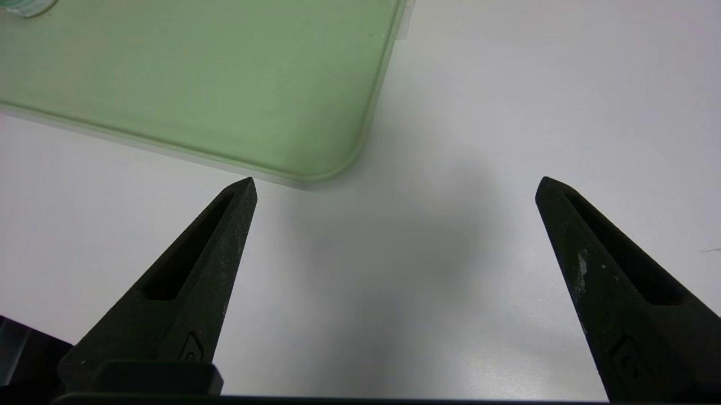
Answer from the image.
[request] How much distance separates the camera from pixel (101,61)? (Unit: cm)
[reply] It's about 27.9 cm away.
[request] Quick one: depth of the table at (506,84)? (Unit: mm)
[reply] Estimated at 220 mm.
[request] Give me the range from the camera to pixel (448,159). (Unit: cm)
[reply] Estimated at 21.8 cm.
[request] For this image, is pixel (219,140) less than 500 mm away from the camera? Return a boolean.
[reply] true
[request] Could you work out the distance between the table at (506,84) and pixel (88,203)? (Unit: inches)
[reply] Roughly 11.6 in in a straight line.
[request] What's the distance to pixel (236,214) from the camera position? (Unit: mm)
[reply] Maybe 102 mm.
